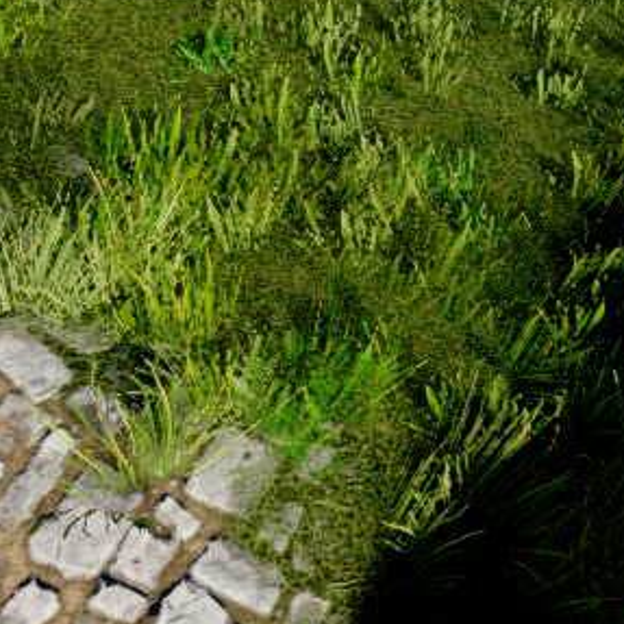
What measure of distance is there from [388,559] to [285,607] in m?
0.46

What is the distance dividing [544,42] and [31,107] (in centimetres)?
446

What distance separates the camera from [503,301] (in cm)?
421

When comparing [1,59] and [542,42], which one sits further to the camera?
[542,42]

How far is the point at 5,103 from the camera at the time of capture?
457 cm

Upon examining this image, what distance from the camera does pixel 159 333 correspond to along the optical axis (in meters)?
3.21

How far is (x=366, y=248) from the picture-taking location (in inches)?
166

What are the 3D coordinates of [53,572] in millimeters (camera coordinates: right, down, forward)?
(-909, 921, 3076)

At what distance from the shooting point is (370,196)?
4.48 meters

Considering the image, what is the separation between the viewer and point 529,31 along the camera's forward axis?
6203mm

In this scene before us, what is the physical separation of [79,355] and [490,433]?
192 centimetres

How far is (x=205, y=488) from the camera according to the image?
3327 millimetres

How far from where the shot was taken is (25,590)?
303 cm

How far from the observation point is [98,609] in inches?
119

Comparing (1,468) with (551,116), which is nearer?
(1,468)

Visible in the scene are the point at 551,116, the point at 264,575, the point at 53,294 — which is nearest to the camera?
the point at 264,575

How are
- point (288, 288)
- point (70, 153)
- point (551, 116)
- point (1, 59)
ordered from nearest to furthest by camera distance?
point (288, 288)
point (70, 153)
point (1, 59)
point (551, 116)

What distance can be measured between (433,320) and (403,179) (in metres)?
1.11

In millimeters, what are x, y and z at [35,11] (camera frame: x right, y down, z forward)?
(-1976, -2223, 5240)

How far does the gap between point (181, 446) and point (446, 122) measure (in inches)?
125

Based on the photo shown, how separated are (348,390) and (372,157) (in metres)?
1.68

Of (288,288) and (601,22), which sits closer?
(288,288)

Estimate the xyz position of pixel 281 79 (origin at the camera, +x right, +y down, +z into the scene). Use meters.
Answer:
(-0.22, -1.79, 5.23)
